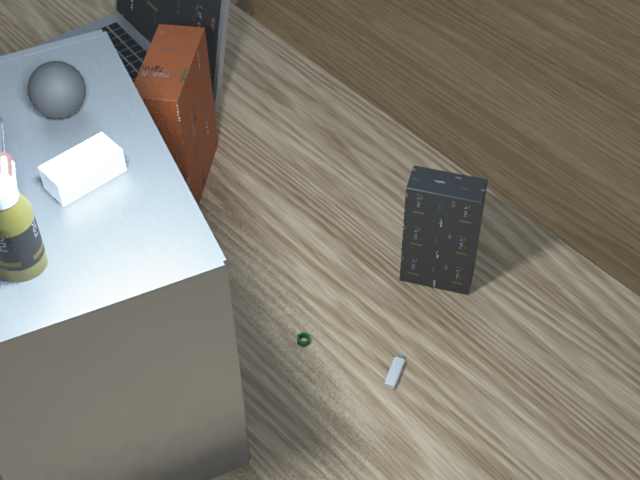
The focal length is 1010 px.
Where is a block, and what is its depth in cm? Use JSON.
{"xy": [82, 168], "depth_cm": 93.1}
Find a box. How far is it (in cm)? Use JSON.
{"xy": [181, 100], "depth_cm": 126.7}
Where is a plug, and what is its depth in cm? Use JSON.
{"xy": [395, 371], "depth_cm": 121.5}
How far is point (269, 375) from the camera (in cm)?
122.3
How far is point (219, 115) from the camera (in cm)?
154.7
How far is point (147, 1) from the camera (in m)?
1.601
